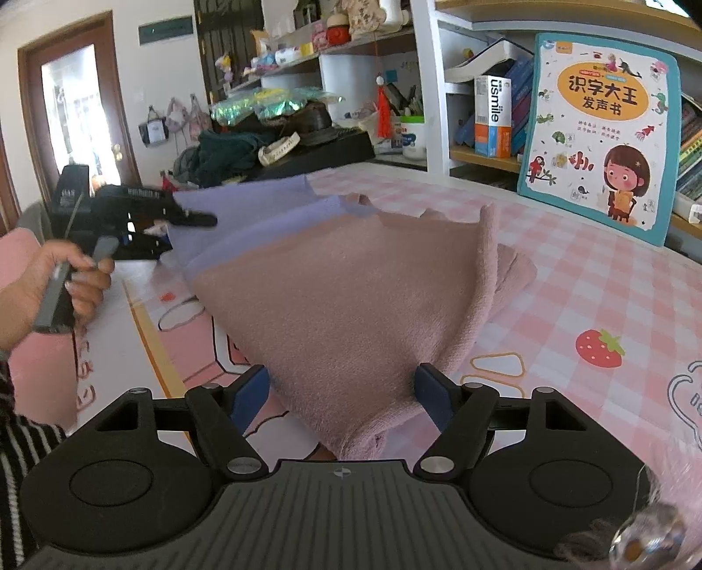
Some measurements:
I want to know how far pixel (x=506, y=388) is from the camera. No need to be exact.
=> Approximately 0.16m
Find the distance between pixel (x=95, y=400) and the camera. No need to be exact.
=> Approximately 0.17m
Is pixel (x=276, y=140) in front of pixel (x=542, y=406), as seen from the camera?
=> No
